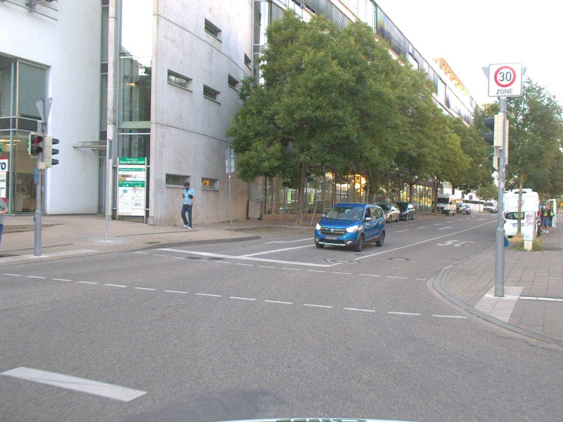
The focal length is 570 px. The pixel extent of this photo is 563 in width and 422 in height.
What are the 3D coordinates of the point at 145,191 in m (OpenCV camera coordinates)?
(-5.82, -0.79, 24.32)

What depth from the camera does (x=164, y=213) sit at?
24542mm

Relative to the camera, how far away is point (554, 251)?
73.1 ft

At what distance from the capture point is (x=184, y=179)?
88.0ft

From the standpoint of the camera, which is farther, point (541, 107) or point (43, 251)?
point (541, 107)

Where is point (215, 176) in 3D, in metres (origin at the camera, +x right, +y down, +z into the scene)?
(-3.39, -1.68, 29.08)

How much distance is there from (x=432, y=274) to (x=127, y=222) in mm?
14436

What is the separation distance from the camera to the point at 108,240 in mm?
18975

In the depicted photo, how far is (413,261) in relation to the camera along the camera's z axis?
18461mm

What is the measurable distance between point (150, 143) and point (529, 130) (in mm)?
18030

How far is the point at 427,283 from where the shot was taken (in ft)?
42.8

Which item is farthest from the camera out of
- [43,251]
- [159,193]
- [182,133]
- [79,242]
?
[182,133]

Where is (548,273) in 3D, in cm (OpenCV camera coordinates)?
(688, 152, 1454)

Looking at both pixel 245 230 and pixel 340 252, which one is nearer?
pixel 340 252

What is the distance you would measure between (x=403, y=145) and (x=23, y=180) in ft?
77.4

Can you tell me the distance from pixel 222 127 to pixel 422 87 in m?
16.8

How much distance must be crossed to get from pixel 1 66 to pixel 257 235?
42.9 ft

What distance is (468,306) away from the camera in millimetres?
9496

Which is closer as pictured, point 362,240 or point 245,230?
point 362,240

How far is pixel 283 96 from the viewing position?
28.1 meters

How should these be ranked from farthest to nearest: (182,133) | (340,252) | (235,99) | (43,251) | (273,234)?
(235,99) > (273,234) > (182,133) > (340,252) > (43,251)

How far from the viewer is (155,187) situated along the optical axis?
24.1 metres

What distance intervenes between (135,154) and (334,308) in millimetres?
19710
